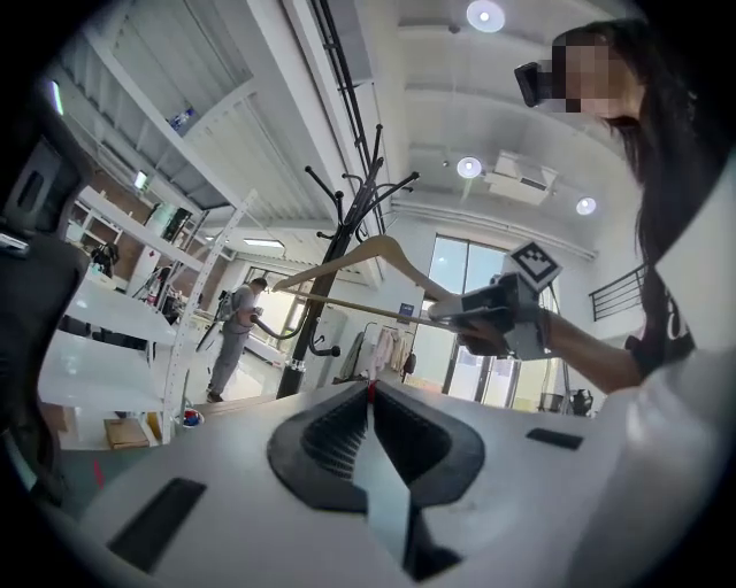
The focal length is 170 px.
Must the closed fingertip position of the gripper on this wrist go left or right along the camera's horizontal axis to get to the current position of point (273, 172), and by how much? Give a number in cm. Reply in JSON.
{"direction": "left", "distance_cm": 128.4}

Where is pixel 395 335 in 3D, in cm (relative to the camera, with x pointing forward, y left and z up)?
(348.7, -49.9, -83.0)

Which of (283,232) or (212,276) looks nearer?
(283,232)

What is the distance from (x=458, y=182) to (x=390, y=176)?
1.897 m

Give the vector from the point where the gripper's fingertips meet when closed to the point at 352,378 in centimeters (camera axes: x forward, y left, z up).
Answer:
(311.0, 36.6, -158.3)

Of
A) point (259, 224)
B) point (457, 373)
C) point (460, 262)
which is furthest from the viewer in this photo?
point (460, 262)

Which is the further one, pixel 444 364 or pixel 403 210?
pixel 403 210

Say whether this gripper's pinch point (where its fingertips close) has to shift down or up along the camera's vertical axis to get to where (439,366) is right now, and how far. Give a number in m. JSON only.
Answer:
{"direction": "down", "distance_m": 1.476}

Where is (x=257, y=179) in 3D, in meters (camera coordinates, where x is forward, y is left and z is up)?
(1.967, 1.638, 1.677)

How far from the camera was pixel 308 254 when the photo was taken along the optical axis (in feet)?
13.318

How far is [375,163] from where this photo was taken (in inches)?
21.06

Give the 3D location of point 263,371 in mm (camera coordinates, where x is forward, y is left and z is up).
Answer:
(3442, 2450, -1750)

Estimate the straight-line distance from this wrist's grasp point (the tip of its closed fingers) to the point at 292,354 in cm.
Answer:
36.4

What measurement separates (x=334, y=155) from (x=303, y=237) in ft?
7.089

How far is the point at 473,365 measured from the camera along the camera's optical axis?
11.010 ft

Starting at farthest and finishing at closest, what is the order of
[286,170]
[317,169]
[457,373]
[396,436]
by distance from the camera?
[457,373]
[286,170]
[317,169]
[396,436]

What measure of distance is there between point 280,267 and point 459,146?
570.7cm

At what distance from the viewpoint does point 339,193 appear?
1.186 feet

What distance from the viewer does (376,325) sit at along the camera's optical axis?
143.81 inches

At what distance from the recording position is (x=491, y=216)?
3769 mm

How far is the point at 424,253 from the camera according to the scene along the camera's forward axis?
4203 mm

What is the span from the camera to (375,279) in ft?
12.265

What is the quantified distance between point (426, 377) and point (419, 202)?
436.6cm

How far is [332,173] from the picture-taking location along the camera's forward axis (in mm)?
1470

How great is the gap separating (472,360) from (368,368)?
228.7 cm

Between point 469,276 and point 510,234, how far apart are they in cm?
172.8
